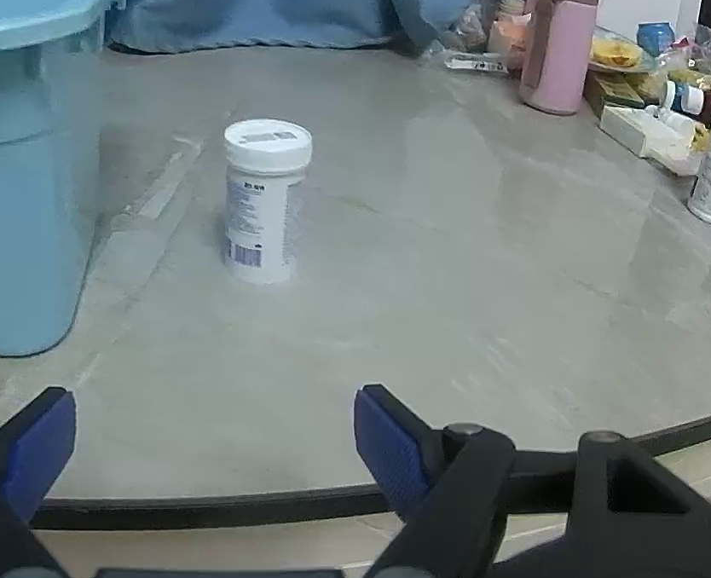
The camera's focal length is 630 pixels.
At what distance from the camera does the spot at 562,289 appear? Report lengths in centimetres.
41.5
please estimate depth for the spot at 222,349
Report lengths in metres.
0.324
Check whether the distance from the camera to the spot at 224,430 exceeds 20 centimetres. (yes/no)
yes
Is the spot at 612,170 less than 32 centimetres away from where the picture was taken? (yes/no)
no
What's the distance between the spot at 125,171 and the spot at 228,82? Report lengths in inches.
10.6
